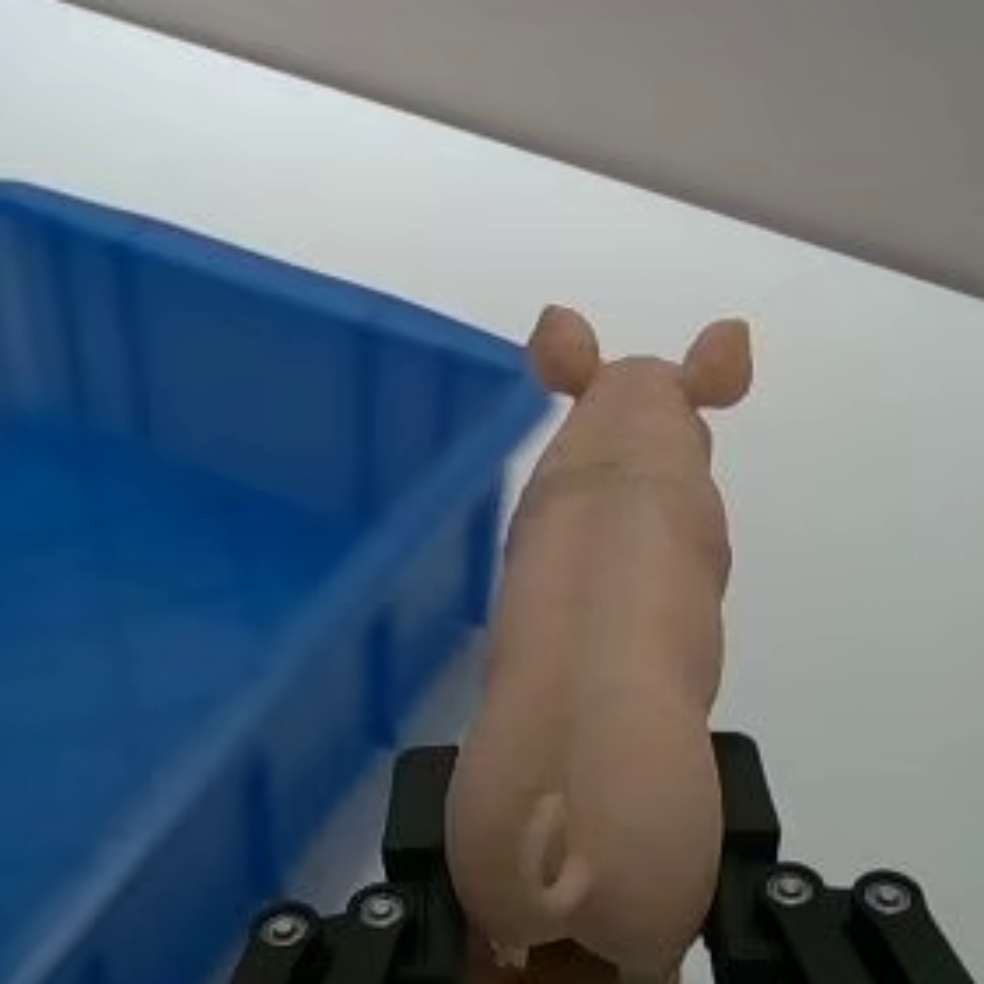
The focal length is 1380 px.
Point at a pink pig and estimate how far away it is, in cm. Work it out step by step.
Position in the image: (600, 611)
Edges: (488, 647), (718, 670)
Span in the image = sqrt((718 - 488)**2 + (670 - 647)**2) = 231 px
Physical span ~ 2.7 cm
Distance from the camera = focal length * physical span / span in the image = 1380 * 2.7 / 231 = 16.1 cm
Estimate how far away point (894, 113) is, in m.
0.504
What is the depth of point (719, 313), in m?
0.492
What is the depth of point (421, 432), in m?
0.351
